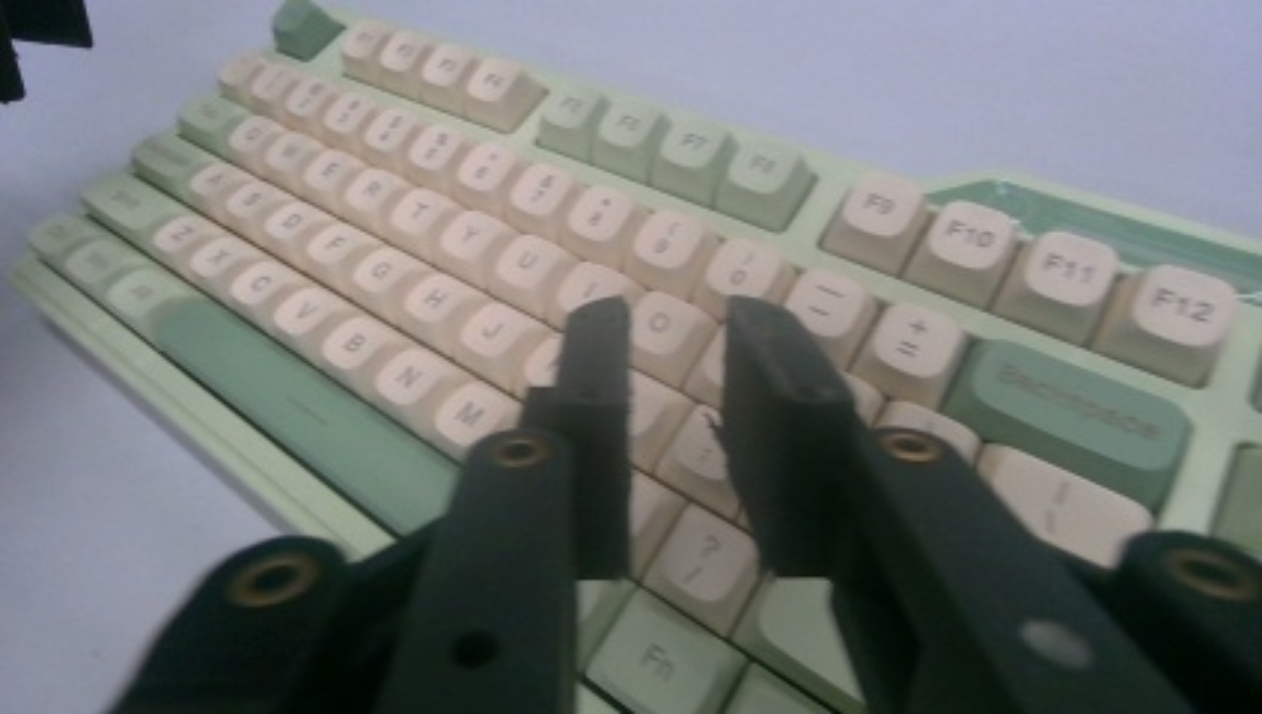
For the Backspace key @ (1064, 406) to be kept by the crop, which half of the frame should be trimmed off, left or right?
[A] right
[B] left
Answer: [B] left
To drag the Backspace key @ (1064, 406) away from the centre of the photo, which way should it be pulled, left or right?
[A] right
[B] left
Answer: [A] right
